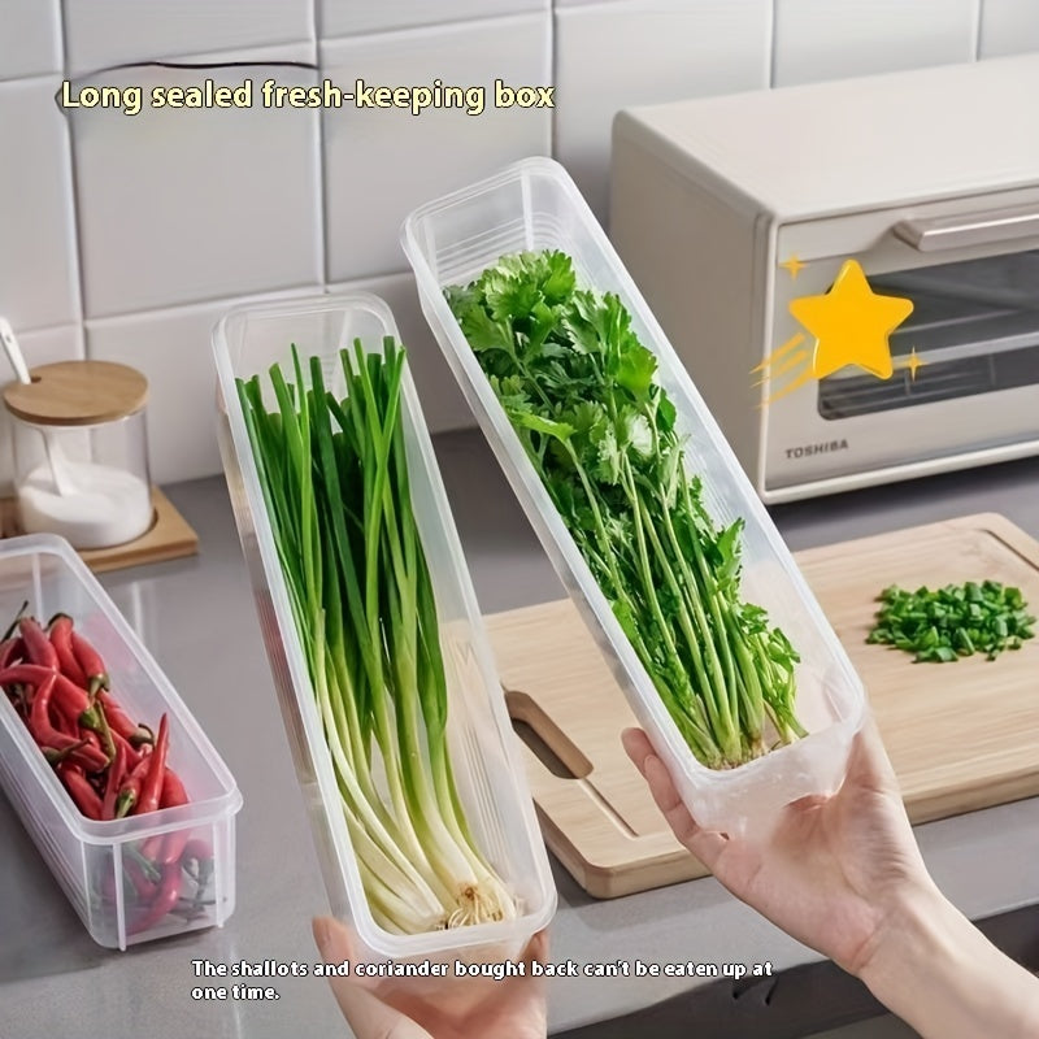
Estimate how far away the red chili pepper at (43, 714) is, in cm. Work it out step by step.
Endpoints: (60, 675), (53, 749)
Actual size ≈ 4.7 cm
Size in the image = √((60 − 53)² + (749 − 675)²) = 74 px
Focal length ≈ 1810 px
Depth = focal length × actual size / size in the image = 1810 × 4.7 / 74 = 115.0 cm
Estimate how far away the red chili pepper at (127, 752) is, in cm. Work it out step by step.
Endpoints: (119, 737), (119, 773)
Actual size ≈ 2.3 cm
Size in the image = 773 − 737 = 36 px
Depth = focal length × actual size / size in the image = 1810 × 2.3 / 36 = 115.6 cm
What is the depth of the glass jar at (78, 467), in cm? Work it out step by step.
Endpoints: (78, 360), (78, 550)
Actual size ≈ 15.3 cm
Size in the image = 550 − 360 = 190 px
Depth = focal length × actual size / size in the image = 1810 × 15.3 / 190 = 145.8 cm
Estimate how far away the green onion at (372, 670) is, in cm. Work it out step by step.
Endpoints: (312, 355), (429, 933)
Actual size ≈ 34.3 cm
Size in the image = √((429 − 312)² + (933 − 355)²) = 590 px
Depth = focal length × actual size / size in the image = 1810 × 34.3 / 590 = 105.2 cm
